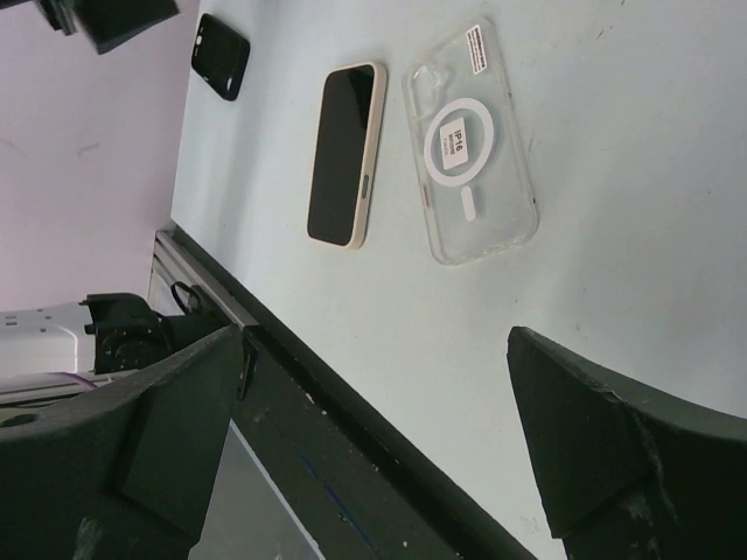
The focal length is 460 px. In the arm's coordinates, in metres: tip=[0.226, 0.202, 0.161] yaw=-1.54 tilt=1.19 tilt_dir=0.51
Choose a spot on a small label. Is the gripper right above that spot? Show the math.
Small label: pixel (455, 156)
Going straight down, the gripper lands at: (579, 327)
Error right in the picture ≈ -0.071 m
Error up in the picture ≈ 0.110 m
Picture right, in the arm's axes = (cos(yaw), sin(yaw)) = (cos(-1.54), sin(-1.54)) = (0.031, -1.000)
Picture up, in the arm's axes = (-sin(yaw), cos(yaw)) = (1.000, 0.031)
Move = error right × picture right + error up × picture up = -0.071 × (0.031, -1.000) + 0.110 × (1.000, 0.031) = (0.108, 0.074) m
Goal = tip + move = (0.226, 0.202) + (0.108, 0.074) = (0.334, 0.276) m
Length of the move = √(0.108² + 0.074²) = 0.131 m
Lined up (within 0.02 m)? 0.131 ≥ 0.02, so no
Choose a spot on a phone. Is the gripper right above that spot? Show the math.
Phone: pixel (354, 88)
Going straight down, the gripper lands at: (579, 327)
Error right in the picture ≈ -0.167 m
Error up in the picture ≈ 0.192 m
Picture right, in the arm's axes = (cos(yaw), sin(yaw)) = (cos(-1.54), sin(-1.54)) = (0.031, -1.000)
Picture up, in the arm's axes = (-sin(yaw), cos(yaw)) = (1.000, 0.031)
Move = error right × picture right + error up × picture up = -0.167 × (0.031, -1.000) + 0.192 × (1.000, 0.031) = (0.187, 0.173) m
Goal = tip + move = (0.226, 0.202) + (0.187, 0.173) = (0.413, 0.375) m
Length of the move = √(0.187² + 0.173²) = 0.255 m
Lined up (within 0.02 m)? 0.255 ≥ 0.02, so no
